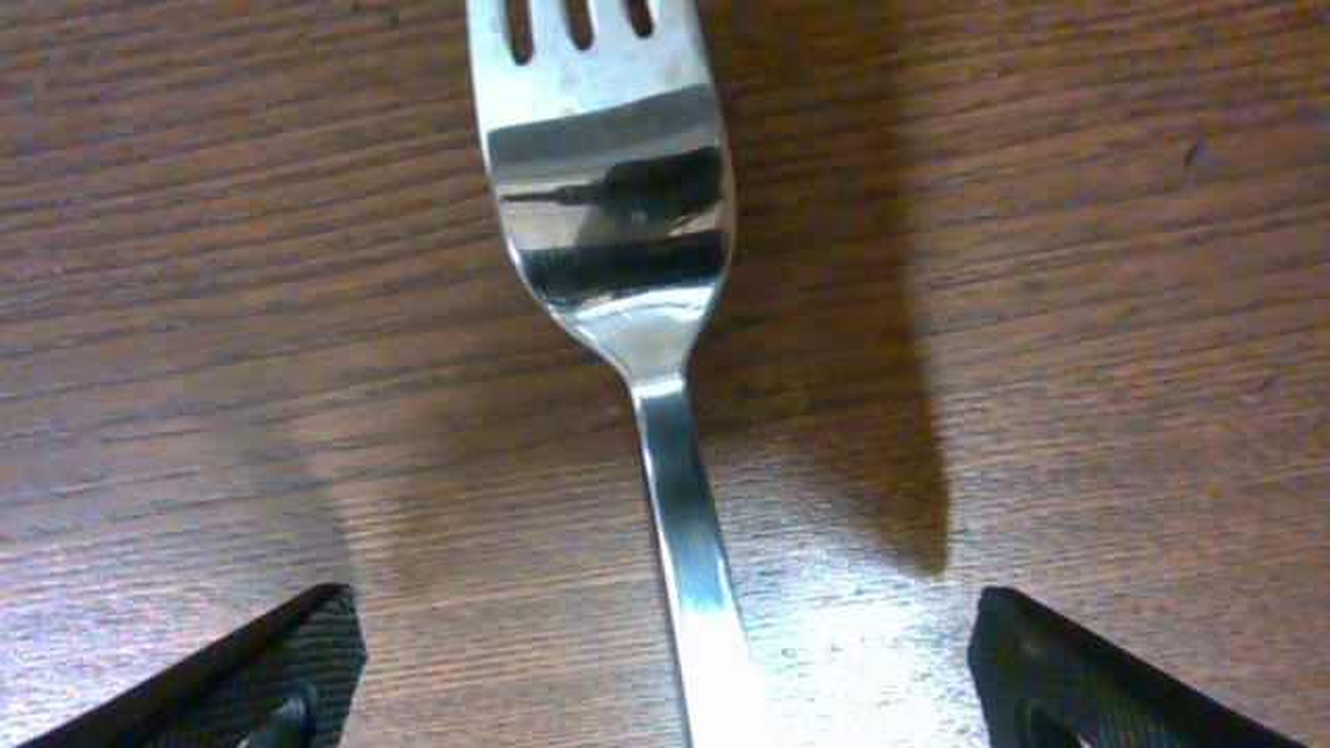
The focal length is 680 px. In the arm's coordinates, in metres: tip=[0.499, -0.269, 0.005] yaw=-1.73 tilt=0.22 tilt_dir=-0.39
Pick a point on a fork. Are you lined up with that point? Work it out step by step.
Fork: at (603, 127)
Going straight down, the gripper lands at: (655, 593)
Gap right in the picture ~ -0.006 m
Gap up in the picture ~ 0.065 m
Picture right, in the arm's axes = (cos(yaw), sin(yaw)) = (cos(-1.73), sin(-1.73)) = (-0.159, -0.987)
Picture up, in the arm's axes = (-sin(yaw), cos(yaw)) = (0.987, -0.159)
Move = gap right * picture right + gap up * picture up = -0.006 * (-0.159, -0.987) + 0.065 * (0.987, -0.159) = (0.065, -0.004) m
Target = tip + move = (0.499, -0.269) + (0.065, -0.004) = (0.564, -0.273) m
Distance to move = sqrt(0.065**2 + (-0.004)**2) = 0.065 m
Lined up (within 0.02 m)? 0.065 >= 0.02, so no
